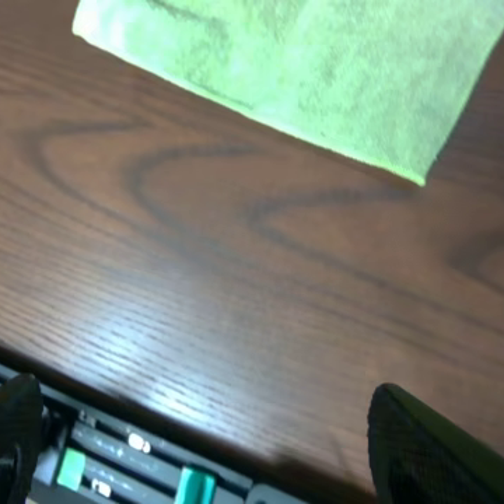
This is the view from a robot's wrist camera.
Q: For the fingers to point straight at the green cloth at (x=350, y=72), how much horizontal and vertical travel is needed? Tell me briefly.
A: Go 9.7 cm right and 5.4 cm up.
Q: Tell me the distance from the viewpoint to the green cloth at (x=350, y=72). Tell me briefly.
A: Estimated at 30.7 cm.
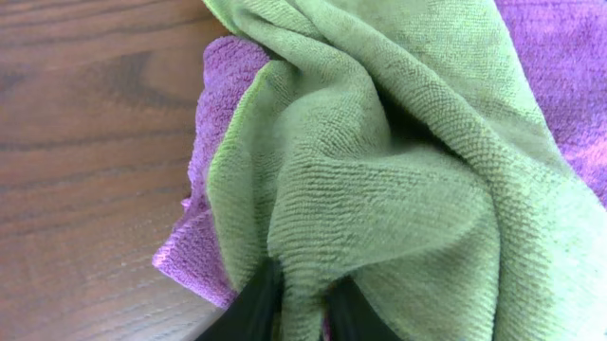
Q: For the fingers to point straight at the purple cloth at (x=557, y=27), how much horizontal and vertical travel is needed? Tell me briefly.
A: Go 15.2 cm right and 7.2 cm up.
Q: Tell me the distance from the viewpoint to the purple cloth at (x=557, y=27). Tell me briefly.
A: Estimated at 18.2 cm.
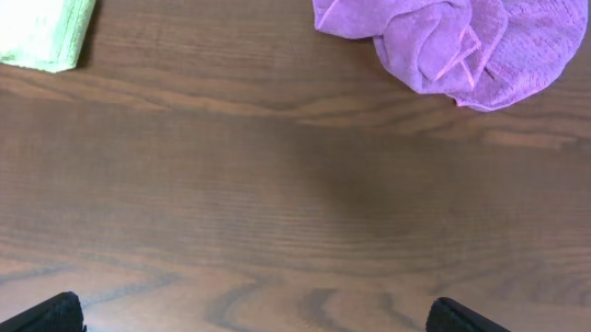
Q: For the fingers to point straight at the green cloth at (x=24, y=32), how much horizontal and vertical travel is needed? Tell me briefly.
A: Go 24.0 cm left and 7.2 cm up.
Q: Tell me the distance from the viewpoint to the purple cloth at (x=481, y=50). Tell me briefly.
A: Estimated at 40.1 cm.
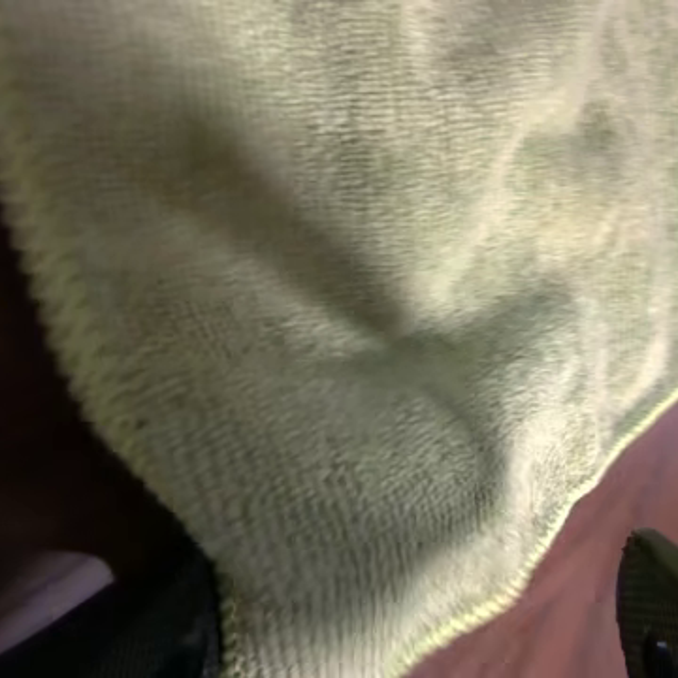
Q: For the fingers to point straight at the green cloth at (x=407, y=223), how much horizontal and vertical travel is needed? Tell me briefly.
A: Go 0.1 cm left and 4.2 cm up.
Q: Tell me the distance from the viewpoint to the green cloth at (x=407, y=223). Tell me briefly.
A: Estimated at 11.2 cm.
